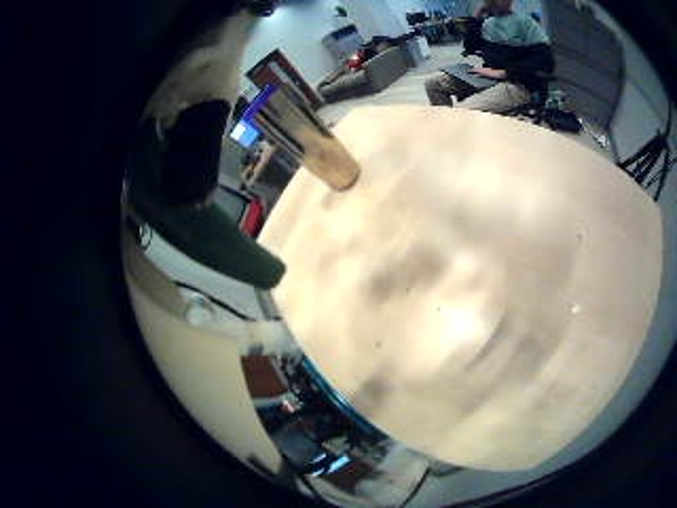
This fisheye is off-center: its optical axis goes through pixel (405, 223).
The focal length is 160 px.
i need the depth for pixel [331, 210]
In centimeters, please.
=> Around 39.0cm
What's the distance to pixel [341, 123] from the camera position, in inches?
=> Around 22.8in
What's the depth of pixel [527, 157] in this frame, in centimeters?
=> Around 26.2cm
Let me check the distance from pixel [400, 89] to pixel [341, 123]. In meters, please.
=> Around 1.999m
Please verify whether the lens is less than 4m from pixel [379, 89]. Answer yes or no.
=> Yes
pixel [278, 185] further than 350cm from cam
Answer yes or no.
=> No
